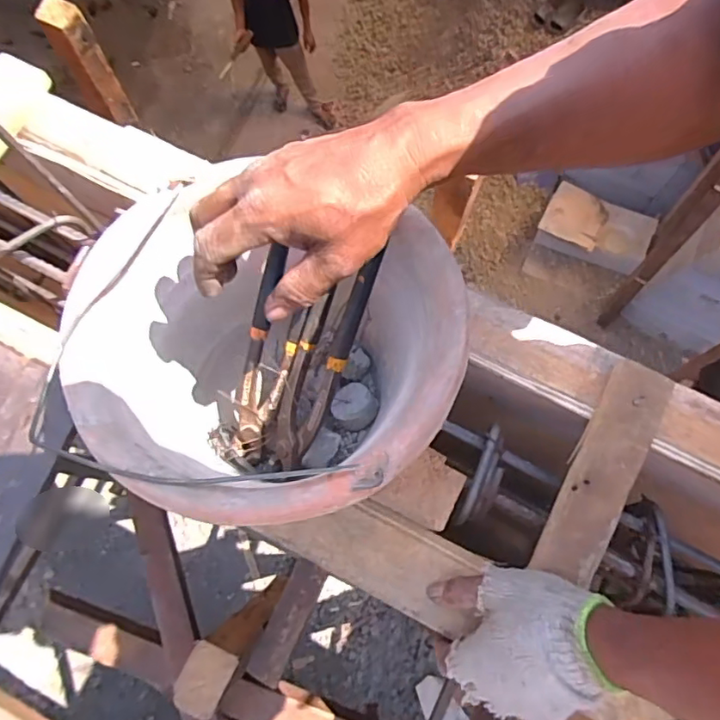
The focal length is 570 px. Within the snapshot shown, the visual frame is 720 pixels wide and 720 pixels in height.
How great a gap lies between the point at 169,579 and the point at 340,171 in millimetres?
627

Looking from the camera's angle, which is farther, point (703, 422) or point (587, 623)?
point (703, 422)

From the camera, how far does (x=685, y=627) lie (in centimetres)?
33.2

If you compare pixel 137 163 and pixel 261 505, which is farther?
pixel 137 163

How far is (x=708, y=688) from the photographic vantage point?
29.2cm

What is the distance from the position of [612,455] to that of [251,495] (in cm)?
30.9

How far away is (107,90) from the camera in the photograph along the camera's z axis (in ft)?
3.58

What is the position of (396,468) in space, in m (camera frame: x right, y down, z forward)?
(0.021, 0.062, 0.326)

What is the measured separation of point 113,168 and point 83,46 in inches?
24.60

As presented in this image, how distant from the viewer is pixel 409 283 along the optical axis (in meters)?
0.42

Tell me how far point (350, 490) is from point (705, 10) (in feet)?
1.05

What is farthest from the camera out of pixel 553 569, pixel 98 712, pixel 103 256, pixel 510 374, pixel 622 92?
pixel 98 712

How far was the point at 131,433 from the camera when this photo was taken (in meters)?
0.34

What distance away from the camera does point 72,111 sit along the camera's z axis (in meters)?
0.56

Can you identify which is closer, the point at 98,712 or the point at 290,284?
the point at 290,284

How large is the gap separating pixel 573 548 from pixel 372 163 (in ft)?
1.12

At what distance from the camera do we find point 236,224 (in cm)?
30.6

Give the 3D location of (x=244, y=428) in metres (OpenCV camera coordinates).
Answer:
(-0.094, 0.056, 0.463)

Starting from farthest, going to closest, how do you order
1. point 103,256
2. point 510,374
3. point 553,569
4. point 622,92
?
point 510,374 → point 553,569 → point 103,256 → point 622,92

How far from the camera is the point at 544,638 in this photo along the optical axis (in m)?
0.40

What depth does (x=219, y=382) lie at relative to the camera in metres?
0.51

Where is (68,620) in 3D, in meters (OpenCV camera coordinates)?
(-0.416, 0.372, 0.816)

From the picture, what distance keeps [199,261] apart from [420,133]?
14.2 centimetres
